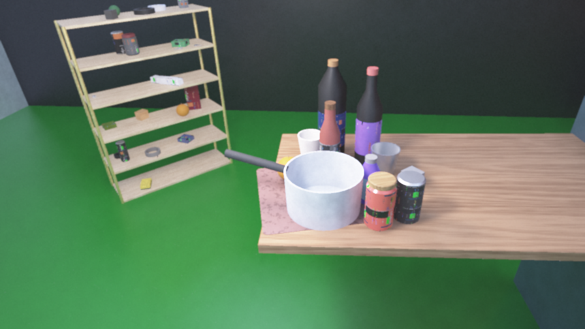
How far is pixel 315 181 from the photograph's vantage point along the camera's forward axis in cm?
105.5

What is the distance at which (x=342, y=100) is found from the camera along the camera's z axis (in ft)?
3.637

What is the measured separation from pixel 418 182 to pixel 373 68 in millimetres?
362

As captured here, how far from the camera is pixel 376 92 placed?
105.1 cm

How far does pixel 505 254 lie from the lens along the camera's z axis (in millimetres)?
830

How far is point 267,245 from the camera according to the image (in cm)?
86.9

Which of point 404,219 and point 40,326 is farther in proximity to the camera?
point 40,326

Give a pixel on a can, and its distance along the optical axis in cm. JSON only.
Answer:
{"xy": [409, 196], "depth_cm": 86.4}

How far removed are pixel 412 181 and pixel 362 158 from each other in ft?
0.971

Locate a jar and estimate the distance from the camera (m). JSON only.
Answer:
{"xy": [380, 201], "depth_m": 0.839}

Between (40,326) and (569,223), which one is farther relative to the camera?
(40,326)

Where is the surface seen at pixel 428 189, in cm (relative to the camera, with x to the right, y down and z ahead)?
(38.4, 7.1, 103.5)

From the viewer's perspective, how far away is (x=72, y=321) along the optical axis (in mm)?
1590

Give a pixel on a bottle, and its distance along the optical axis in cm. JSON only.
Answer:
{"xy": [368, 117], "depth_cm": 106.5}

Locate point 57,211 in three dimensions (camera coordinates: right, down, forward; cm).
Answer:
(-146.4, 29.0, 228.2)

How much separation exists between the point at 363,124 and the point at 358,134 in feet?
0.144

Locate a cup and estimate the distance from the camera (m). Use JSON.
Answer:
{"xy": [384, 160], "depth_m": 1.049}

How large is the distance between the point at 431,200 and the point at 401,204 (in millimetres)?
153

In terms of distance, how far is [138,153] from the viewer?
7.937 ft

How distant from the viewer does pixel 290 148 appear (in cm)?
127.6

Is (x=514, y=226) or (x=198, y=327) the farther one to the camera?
(x=198, y=327)
